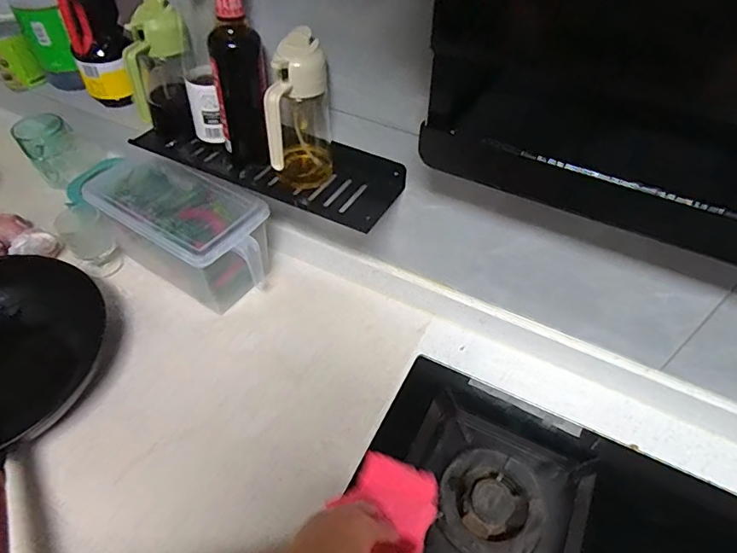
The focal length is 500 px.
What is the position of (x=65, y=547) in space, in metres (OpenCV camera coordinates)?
(-0.349, 0.312, 0.575)

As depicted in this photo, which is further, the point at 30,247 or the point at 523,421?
the point at 30,247

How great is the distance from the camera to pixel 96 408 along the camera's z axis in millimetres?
691

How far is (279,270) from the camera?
864 millimetres

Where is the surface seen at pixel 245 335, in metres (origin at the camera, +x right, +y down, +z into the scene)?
(-0.191, 0.092, 0.776)

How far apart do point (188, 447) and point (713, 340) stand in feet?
2.231

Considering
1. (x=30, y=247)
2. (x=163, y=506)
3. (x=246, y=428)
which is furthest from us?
(x=30, y=247)

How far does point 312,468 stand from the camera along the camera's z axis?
25.54 inches

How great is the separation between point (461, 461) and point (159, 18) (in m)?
0.663

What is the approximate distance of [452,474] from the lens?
1.980 ft

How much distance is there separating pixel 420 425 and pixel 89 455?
0.430 metres

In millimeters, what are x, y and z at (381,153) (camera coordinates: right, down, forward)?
(18, -169, 685)

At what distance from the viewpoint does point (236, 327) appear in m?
0.785

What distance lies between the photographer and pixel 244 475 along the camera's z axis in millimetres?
641

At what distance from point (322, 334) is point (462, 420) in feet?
0.847

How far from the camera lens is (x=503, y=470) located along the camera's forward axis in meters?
0.608

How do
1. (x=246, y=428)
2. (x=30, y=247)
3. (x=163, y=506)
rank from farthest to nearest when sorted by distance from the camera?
(x=30, y=247) → (x=246, y=428) → (x=163, y=506)

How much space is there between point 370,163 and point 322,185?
0.072m

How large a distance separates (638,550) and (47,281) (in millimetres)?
885

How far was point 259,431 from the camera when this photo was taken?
0.678 metres

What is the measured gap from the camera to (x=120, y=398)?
0.698 m

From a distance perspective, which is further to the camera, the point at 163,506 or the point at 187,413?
the point at 187,413
